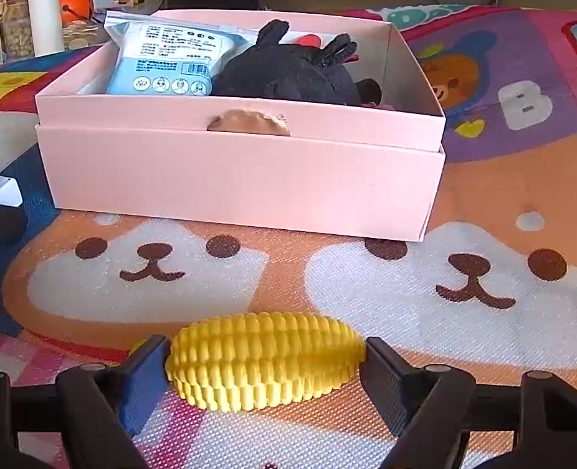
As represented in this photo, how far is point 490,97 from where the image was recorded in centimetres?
31.4

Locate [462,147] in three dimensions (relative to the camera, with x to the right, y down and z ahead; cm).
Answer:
(11.9, -5.9, 29.9)

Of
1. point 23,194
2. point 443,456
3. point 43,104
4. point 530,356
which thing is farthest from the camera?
point 23,194

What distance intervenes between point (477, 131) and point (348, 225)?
0.145m

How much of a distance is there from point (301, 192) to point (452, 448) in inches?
6.47

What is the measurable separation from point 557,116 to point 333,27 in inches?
7.31

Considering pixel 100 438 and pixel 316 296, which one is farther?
pixel 316 296

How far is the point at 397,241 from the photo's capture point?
233 mm

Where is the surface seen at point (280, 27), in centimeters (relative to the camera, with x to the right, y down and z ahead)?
(-0.4, -12.1, 25.1)

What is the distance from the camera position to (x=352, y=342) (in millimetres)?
129

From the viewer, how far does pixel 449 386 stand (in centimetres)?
8.6

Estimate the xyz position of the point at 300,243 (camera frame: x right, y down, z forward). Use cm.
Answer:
(0.6, 0.4, 22.6)

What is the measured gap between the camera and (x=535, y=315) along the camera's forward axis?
0.191 m

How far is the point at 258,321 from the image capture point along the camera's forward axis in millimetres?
127

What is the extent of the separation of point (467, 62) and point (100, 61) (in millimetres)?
285

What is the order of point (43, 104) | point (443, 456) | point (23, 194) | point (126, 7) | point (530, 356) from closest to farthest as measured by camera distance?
1. point (443, 456)
2. point (530, 356)
3. point (43, 104)
4. point (23, 194)
5. point (126, 7)

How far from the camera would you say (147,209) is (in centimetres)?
23.3

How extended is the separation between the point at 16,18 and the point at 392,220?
1.013 meters

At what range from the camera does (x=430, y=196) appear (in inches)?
8.36

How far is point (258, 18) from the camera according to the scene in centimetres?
34.7

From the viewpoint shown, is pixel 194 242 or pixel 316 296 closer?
pixel 316 296

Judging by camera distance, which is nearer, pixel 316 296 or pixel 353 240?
pixel 316 296

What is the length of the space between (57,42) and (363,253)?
83.8 cm
